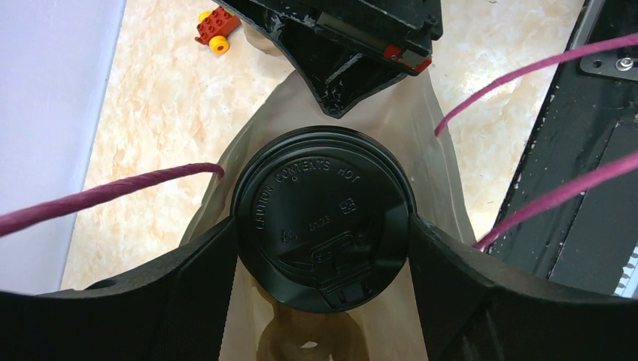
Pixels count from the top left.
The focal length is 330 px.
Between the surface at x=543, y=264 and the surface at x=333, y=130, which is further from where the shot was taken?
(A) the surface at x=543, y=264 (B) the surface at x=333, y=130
A
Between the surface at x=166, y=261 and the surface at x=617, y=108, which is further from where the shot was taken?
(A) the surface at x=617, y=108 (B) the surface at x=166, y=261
A
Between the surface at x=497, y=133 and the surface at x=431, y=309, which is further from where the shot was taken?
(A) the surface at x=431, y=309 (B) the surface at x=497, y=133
B
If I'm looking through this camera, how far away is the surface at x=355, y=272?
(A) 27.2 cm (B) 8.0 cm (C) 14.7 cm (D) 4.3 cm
C
